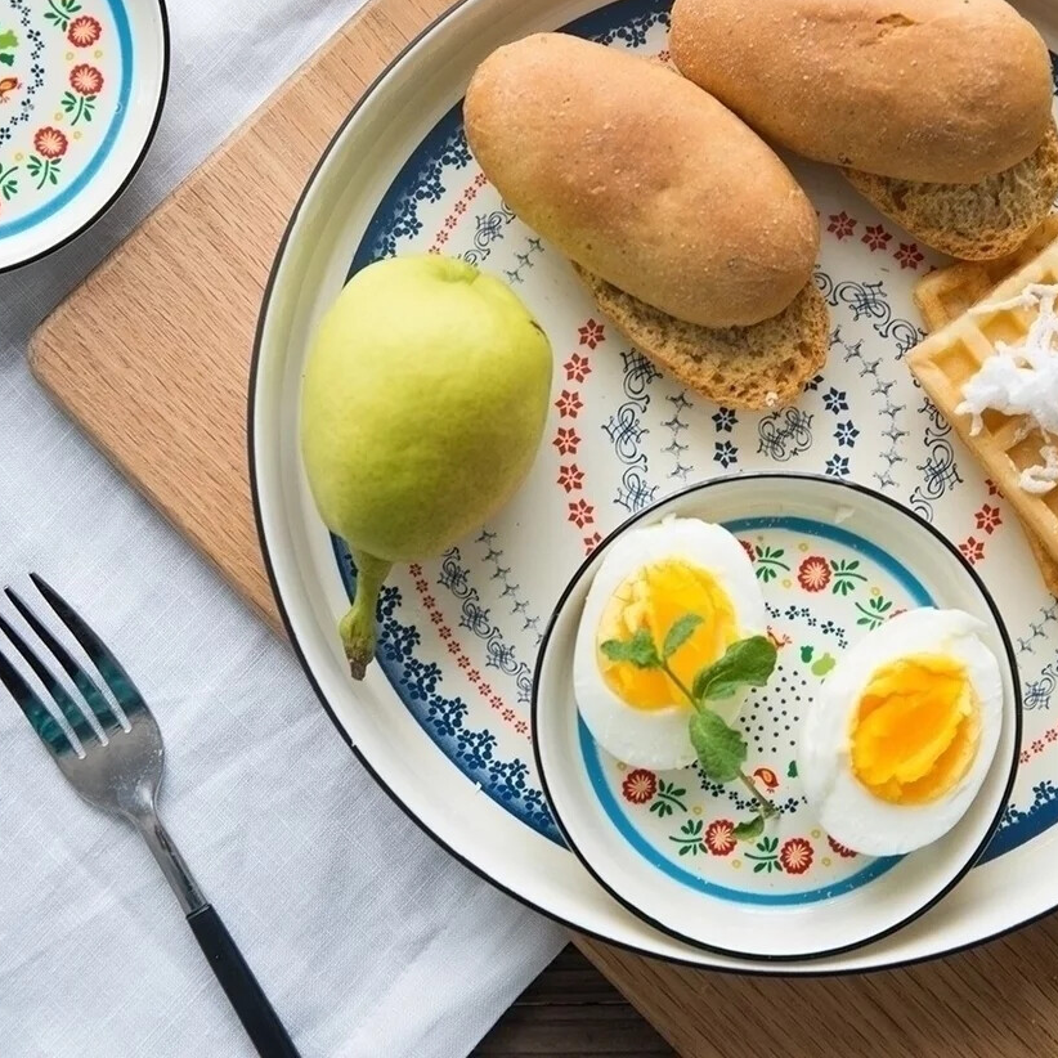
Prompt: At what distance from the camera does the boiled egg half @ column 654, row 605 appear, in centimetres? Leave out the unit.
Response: 45.1

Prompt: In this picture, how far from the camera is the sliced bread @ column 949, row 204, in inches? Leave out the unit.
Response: 18.6

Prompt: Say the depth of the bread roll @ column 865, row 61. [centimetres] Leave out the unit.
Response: 45.4

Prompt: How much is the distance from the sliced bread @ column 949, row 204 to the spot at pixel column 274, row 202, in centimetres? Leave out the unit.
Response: 15.9

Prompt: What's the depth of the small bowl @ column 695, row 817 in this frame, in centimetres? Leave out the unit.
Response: 47.9

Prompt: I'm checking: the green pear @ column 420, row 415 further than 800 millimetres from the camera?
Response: no

